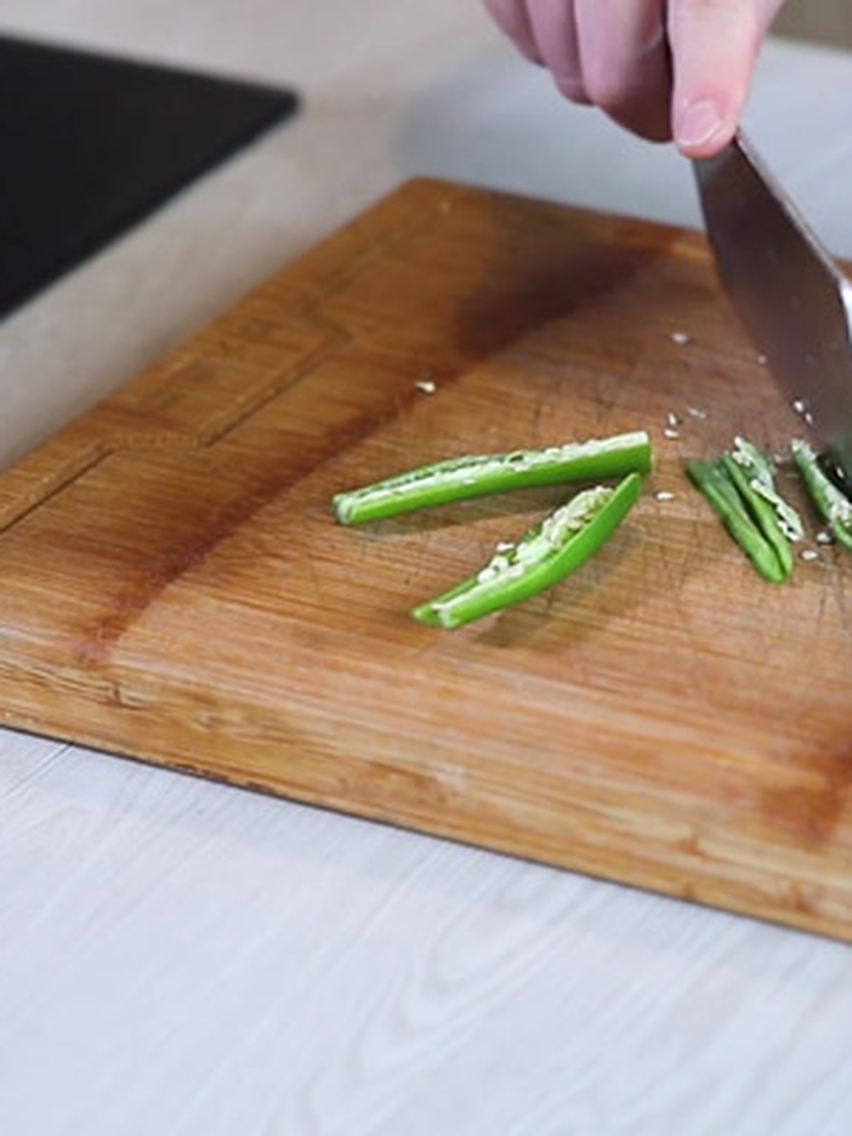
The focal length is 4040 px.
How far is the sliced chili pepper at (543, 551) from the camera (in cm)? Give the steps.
Opposite edges: (435, 627), (644, 479)
Real size ≈ 6.9 cm
Apparent size = √((644 - 435)² + (627 - 479)²) = 256 px
Distance = focal length · real size / apparent size = 4040 · 6.9 / 256 = 108.9 cm
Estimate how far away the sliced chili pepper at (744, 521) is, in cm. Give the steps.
Opposite edges: (698, 459), (786, 580)
Real size ≈ 4.1 cm
Apparent size = √((786 - 698)² + (580 - 459)²) = 150 px
Distance = focal length · real size / apparent size = 4040 · 4.1 / 150 = 110.4 cm
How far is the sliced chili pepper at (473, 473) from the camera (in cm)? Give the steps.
Opposite edges: (331, 505), (652, 447)
Real size ≈ 9.1 cm
Apparent size = √((652 - 331)² + (505 - 447)²) = 326 px
Distance = focal length · real size / apparent size = 4040 · 9.1 / 326 = 112.8 cm
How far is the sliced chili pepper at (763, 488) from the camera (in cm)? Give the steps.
Opposite edges: (735, 437), (803, 538)
Real size ≈ 3.4 cm
Apparent size = √((803 - 735)² + (538 - 437)²) = 122 px
Distance = focal length · real size / apparent size = 4040 · 3.4 / 122 = 112.6 cm
